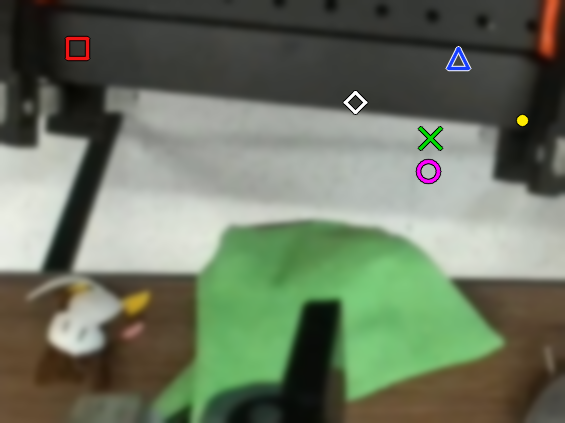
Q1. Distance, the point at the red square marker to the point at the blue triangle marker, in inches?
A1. roughly 7.5 in

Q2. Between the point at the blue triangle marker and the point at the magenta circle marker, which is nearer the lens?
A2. the point at the blue triangle marker

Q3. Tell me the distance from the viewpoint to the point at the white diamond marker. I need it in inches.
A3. roughly 16.9 in

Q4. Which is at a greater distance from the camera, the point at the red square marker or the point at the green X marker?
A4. the point at the green X marker

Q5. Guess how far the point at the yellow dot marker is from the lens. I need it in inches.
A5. roughly 16.3 in

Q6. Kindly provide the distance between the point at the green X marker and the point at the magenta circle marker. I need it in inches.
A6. roughly 1.8 in

